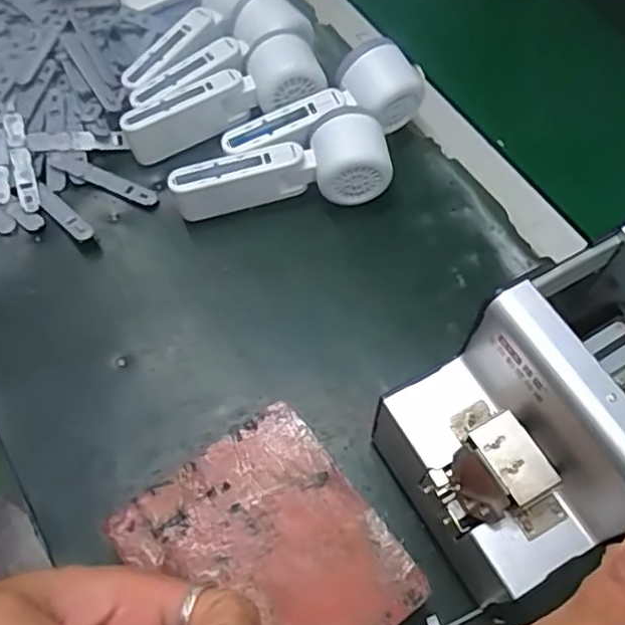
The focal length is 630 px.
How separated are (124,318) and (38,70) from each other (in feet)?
0.799

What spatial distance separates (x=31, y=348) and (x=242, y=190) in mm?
192

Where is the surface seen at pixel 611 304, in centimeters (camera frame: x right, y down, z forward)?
(16.8, -0.4, 35.0)

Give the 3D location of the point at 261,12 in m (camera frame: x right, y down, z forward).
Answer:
(-0.042, -0.252, 0.547)

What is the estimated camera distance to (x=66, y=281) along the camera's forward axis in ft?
1.571

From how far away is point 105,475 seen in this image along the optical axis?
413 millimetres

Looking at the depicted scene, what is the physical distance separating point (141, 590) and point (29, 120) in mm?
444

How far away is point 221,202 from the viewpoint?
491mm

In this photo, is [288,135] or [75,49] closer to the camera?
[288,135]

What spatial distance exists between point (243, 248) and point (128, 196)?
0.336 feet

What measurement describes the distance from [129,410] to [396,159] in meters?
0.290

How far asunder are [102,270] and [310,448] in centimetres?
22.5

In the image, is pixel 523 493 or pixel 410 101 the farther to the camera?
pixel 410 101

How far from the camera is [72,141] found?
0.527 metres

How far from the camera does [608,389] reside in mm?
276

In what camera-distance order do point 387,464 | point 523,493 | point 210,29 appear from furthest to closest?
point 210,29
point 387,464
point 523,493

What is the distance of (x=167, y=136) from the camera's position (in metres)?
0.516

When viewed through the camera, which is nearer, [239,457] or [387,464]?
[239,457]

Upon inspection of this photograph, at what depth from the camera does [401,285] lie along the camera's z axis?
48.1cm

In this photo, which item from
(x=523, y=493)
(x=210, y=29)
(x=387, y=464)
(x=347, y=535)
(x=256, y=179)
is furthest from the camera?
(x=210, y=29)

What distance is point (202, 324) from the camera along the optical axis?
1.527 feet

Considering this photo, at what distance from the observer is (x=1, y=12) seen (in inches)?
23.55

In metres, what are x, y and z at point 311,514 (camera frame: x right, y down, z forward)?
(0.000, 0.118, 0.356)
